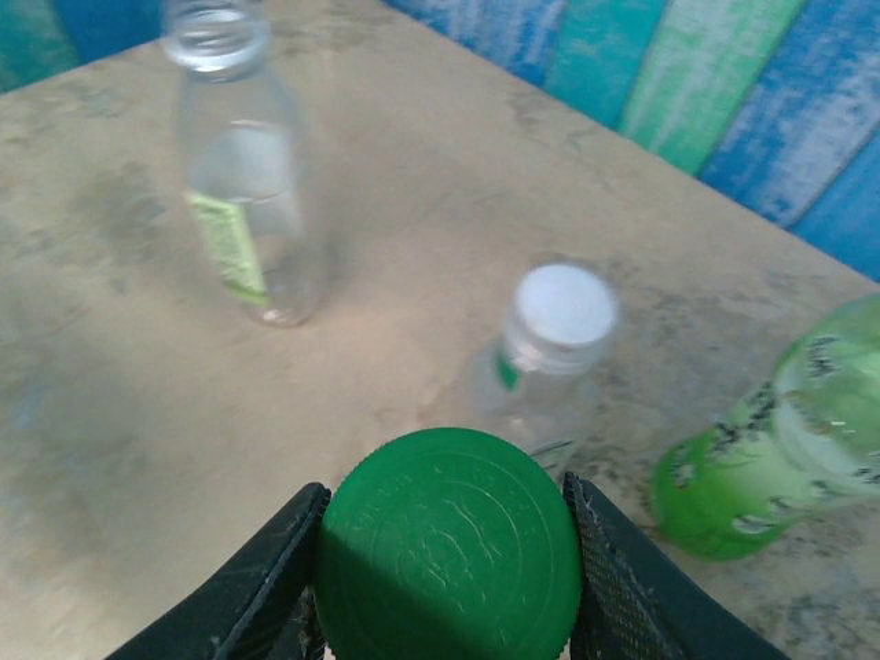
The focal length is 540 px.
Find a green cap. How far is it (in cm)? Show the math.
Position in the image: (450, 556)
Endpoints: (319, 543), (578, 543)
Span in pixels = 578 - 319 = 259 px
Real span ≈ 3.8 cm
Distance = focal length * real span / span in pixels = 540 * 3.8 / 259 = 7.9 cm
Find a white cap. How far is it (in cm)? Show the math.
Position in the image: (560, 322)
Endpoints: (543, 371), (580, 266)
Span in pixels = sqrt((580 - 543)^2 + (371 - 266)^2) = 111 px
Real span ≈ 4.3 cm
Distance = focal length * real span / span in pixels = 540 * 4.3 / 111 = 20.9 cm
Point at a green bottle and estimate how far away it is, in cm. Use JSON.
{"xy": [792, 454], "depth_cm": 21.0}
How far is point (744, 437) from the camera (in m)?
0.23
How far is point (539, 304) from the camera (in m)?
0.20
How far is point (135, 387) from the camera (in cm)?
34.0
